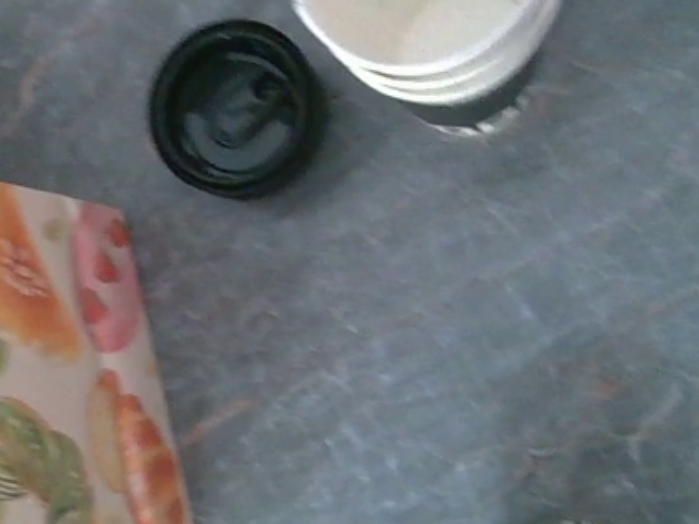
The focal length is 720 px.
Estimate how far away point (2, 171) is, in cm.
49.1
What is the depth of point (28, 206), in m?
0.357
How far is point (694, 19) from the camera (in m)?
0.331
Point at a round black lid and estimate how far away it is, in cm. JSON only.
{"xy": [238, 103], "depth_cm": 38.5}
